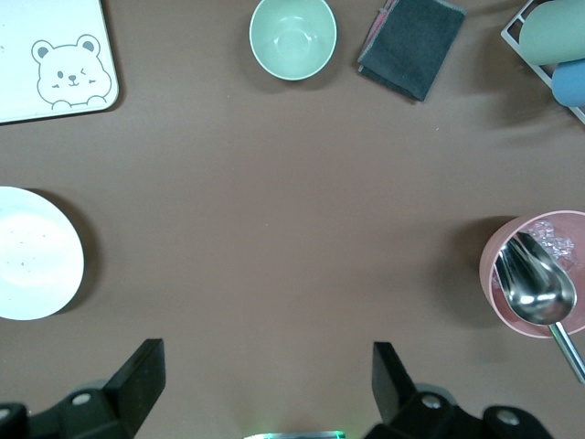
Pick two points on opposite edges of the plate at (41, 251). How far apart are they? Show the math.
True size: about 20.6 cm
Opposite edges: (42, 197), (42, 317)
Apparent size = 317 - 197 = 120 px
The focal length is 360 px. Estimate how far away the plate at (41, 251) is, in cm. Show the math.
Distance = focal length * true size / apparent size = 360 * 20.6 / 120 = 61.8 cm
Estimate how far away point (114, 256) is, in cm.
60.3
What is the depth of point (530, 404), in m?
0.663
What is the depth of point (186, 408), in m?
0.664
